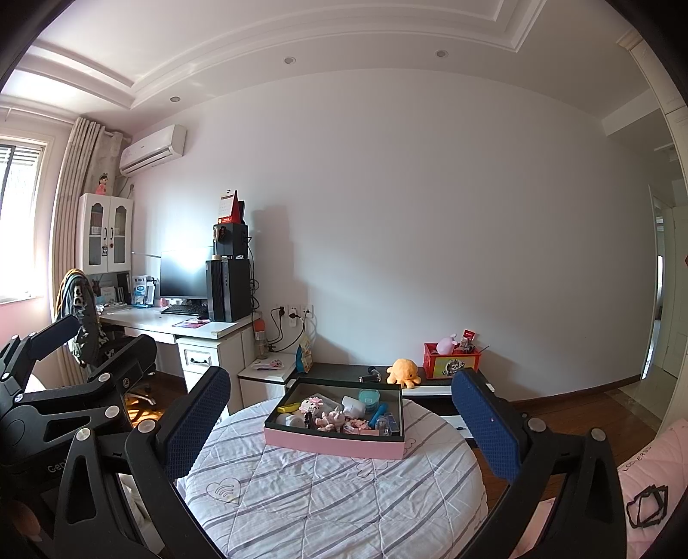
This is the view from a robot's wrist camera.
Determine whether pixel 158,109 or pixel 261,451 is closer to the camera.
pixel 261,451
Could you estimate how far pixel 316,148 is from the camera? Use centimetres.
163
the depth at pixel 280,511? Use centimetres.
30
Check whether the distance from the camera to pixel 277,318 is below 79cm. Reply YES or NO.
NO.
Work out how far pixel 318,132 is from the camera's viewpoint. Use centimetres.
161
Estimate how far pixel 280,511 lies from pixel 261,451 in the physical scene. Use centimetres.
17
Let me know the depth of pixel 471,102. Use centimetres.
142
